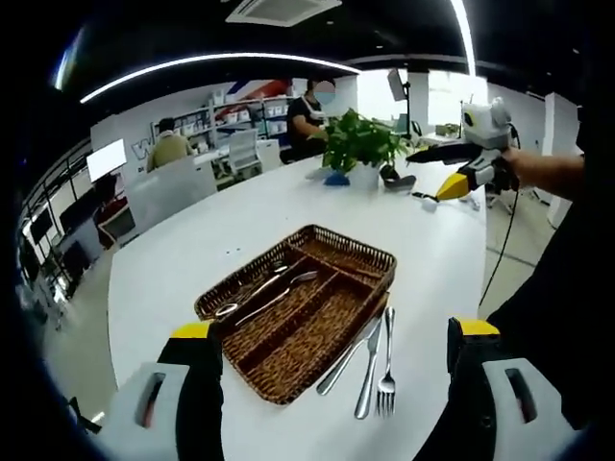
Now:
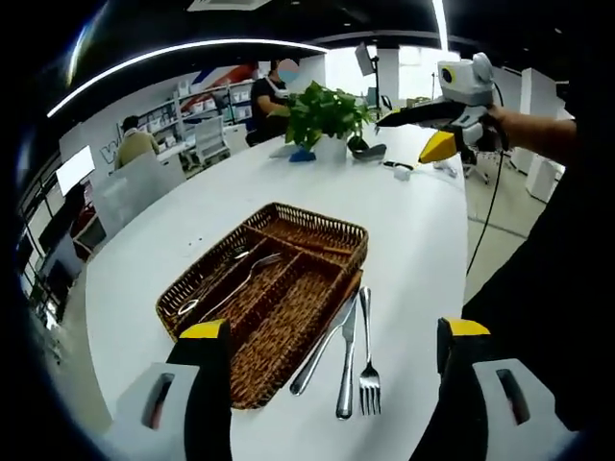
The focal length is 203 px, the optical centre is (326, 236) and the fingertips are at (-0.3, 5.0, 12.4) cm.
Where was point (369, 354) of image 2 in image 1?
[389, 364]
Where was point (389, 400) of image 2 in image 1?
[403, 406]
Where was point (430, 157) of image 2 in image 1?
[446, 196]
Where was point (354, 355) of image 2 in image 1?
[375, 365]
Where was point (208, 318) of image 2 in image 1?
[245, 321]
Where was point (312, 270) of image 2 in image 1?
[345, 288]
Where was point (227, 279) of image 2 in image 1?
[267, 289]
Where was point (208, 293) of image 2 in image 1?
[248, 299]
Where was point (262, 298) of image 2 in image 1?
[301, 309]
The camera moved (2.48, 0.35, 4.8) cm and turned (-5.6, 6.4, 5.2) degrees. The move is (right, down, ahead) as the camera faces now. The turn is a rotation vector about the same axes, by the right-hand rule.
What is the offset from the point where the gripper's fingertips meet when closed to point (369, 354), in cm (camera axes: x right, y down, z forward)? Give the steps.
Same point in image 1: (389, 364)
Lens distortion: too large to triangulate
Estimated depth ≈ 23.7 cm
Right of the camera ≈ 5.8 cm
Down from the camera ≈ 15.9 cm
Offset = (right, down, depth) − fingertips = (5.8, 15.9, 23.7) − (-0.3, 5.0, 12.4) = (6.1, 10.9, 11.3) cm
Between the fingers? no
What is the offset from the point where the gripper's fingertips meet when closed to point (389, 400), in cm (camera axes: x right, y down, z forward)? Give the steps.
Same point in image 1: (403, 406)
Lens distortion: too large to triangulate
Estimated depth ≈ 18.2 cm
Right of the camera ≈ 7.8 cm
Down from the camera ≈ 20.4 cm
Offset = (right, down, depth) − fingertips = (7.8, 20.4, 18.2) − (-0.3, 5.0, 12.4) = (8.1, 15.4, 5.8) cm
Between the fingers? no
